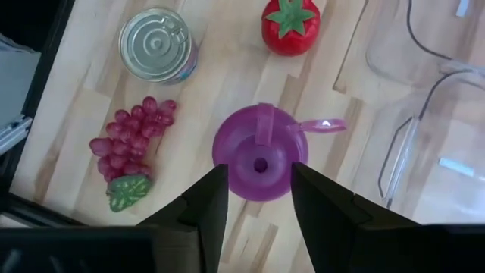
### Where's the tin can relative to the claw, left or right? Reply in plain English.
left

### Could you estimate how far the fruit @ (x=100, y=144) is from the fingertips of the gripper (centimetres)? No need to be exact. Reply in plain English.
Estimated at 23 centimeters.

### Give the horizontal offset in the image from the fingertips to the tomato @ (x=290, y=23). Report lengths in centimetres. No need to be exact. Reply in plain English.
From here, 4 centimeters to the right.

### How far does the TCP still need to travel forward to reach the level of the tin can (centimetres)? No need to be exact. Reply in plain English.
It's 20 centimeters.

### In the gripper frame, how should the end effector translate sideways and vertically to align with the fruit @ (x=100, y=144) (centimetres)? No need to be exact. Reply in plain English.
Move 17 centimeters to the left and 5 centimeters down.

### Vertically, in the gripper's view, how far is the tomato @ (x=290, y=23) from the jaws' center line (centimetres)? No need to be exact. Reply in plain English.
Nudge it 7 centimeters up.

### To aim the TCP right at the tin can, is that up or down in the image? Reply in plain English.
The answer is up.

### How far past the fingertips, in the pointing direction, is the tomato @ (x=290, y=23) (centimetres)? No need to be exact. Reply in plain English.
Around 18 centimeters forward.

